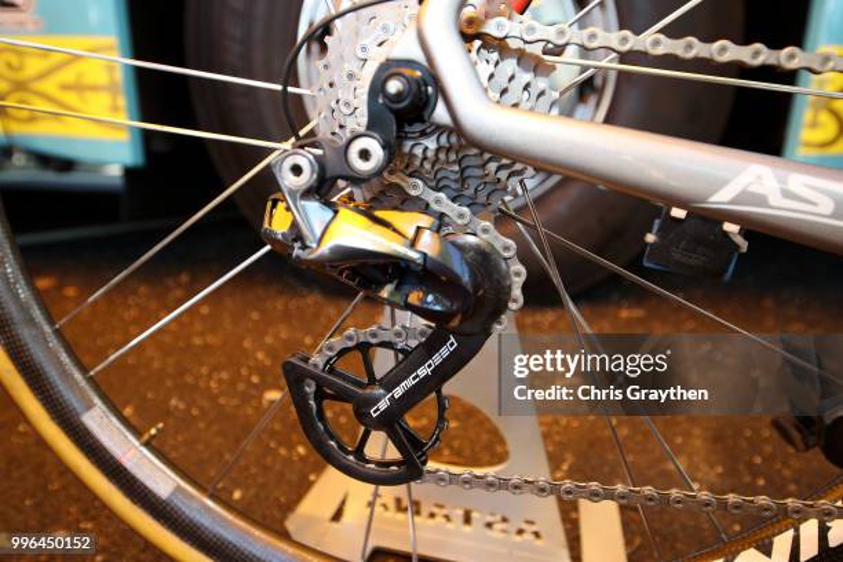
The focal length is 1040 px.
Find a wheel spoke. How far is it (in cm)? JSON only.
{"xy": [581, 340], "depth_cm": 55.6}
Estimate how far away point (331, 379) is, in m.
0.509
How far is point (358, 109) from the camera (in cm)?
48.7
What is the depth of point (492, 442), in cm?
76.2
